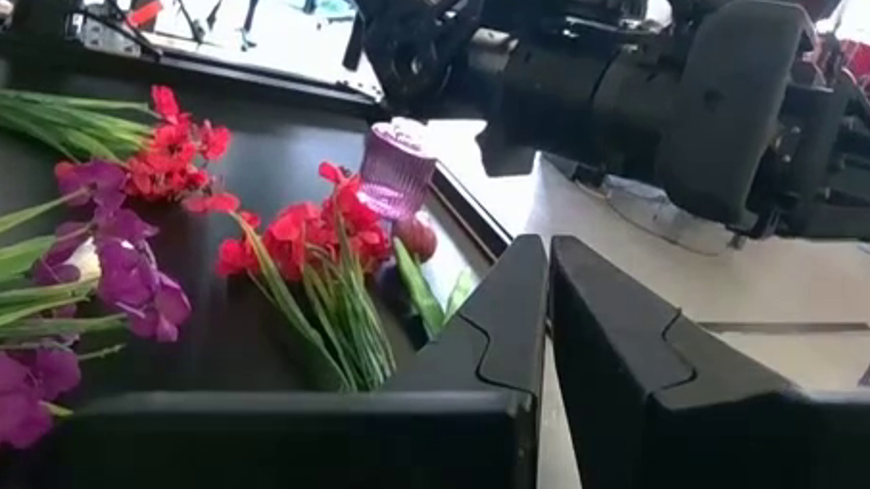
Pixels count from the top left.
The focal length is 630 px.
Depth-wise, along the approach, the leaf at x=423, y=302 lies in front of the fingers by 10in.
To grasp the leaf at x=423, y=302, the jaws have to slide left.
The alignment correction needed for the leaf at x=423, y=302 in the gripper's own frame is 2in left and 7in down.
